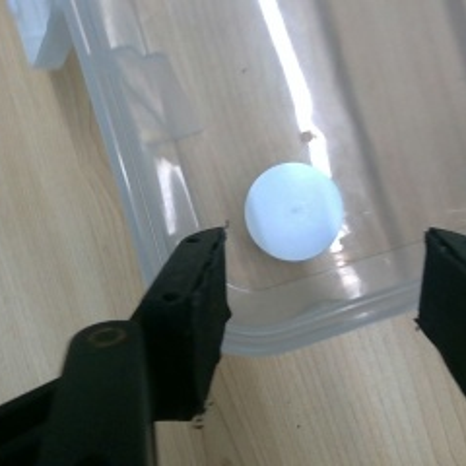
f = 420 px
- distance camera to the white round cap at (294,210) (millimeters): 169
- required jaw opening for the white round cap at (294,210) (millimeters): 39
